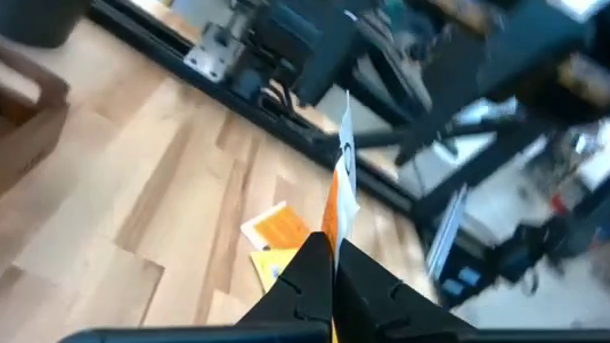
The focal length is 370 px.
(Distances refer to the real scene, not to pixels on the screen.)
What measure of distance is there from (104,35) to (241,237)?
302 mm

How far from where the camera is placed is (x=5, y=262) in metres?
0.217

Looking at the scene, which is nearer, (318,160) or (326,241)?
(326,241)

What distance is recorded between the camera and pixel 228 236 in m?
0.348

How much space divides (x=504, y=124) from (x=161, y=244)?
1.568 ft

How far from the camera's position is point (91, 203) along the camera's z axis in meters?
0.282

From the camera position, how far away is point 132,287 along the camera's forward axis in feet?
0.841

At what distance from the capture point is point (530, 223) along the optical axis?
2.281 ft

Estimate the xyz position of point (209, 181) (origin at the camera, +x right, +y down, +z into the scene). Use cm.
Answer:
(-10.0, 1.1, 38.3)

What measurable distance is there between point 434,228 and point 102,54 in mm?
541

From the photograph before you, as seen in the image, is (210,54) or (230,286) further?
(210,54)

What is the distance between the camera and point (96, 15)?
0.445 m

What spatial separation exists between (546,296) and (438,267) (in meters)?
3.513

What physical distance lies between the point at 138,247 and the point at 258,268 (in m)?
0.109

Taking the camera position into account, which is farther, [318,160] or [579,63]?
[318,160]

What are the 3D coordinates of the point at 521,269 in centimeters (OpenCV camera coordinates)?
(41.5, 18.8, 70.2)

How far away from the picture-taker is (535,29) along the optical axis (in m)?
0.137

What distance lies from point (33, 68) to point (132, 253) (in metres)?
0.146

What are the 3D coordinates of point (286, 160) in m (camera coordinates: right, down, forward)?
(-0.026, -0.015, 0.515)

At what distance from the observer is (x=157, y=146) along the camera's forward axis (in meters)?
0.371

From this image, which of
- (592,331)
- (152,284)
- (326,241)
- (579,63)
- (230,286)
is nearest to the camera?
(592,331)

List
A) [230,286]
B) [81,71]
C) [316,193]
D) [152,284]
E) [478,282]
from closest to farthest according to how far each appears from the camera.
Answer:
1. [152,284]
2. [230,286]
3. [81,71]
4. [316,193]
5. [478,282]

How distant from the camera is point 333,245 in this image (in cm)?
9.4
